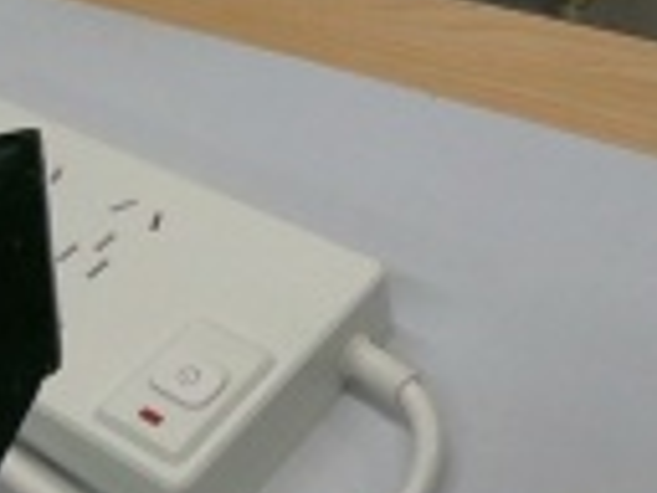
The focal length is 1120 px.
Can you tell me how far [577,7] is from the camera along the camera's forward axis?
1.586m

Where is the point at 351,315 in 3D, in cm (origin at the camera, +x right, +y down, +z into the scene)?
(0.6, 1.8, 30.0)

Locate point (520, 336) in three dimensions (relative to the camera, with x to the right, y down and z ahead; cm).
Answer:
(5.4, 2.5, 31.6)

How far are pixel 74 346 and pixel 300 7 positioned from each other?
250mm

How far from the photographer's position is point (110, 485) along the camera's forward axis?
11.00 inches

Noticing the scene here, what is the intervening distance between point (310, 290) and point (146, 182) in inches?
2.90

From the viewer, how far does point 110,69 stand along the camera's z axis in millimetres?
444

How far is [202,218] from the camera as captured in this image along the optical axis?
0.331 metres

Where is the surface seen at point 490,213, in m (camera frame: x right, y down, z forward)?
(0.052, -0.011, 0.356)

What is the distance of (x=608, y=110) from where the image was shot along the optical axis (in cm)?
42.2

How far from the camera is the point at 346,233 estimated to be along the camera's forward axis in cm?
35.6

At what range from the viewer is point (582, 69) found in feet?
1.459

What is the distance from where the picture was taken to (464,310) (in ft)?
1.070

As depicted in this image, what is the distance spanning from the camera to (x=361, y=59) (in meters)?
0.466

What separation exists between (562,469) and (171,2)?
1.052 ft

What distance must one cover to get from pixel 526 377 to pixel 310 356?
60 millimetres

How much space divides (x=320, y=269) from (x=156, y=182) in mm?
68
